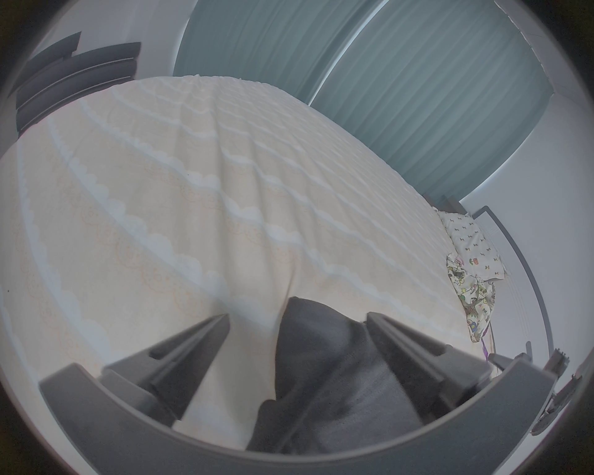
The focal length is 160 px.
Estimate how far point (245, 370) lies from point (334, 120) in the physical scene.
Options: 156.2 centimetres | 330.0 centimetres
156.2 centimetres
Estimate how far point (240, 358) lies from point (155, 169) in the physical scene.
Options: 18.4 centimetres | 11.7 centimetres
18.4 centimetres
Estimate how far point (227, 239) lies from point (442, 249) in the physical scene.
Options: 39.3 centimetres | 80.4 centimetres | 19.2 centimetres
80.4 centimetres
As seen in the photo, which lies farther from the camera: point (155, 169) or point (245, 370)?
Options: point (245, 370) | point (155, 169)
point (155, 169)
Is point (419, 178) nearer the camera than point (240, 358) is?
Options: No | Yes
No
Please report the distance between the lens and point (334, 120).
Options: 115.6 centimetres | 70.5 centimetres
115.6 centimetres
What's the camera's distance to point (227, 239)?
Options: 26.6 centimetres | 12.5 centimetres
12.5 centimetres
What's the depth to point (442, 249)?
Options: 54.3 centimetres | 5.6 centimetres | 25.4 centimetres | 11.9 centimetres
54.3 centimetres
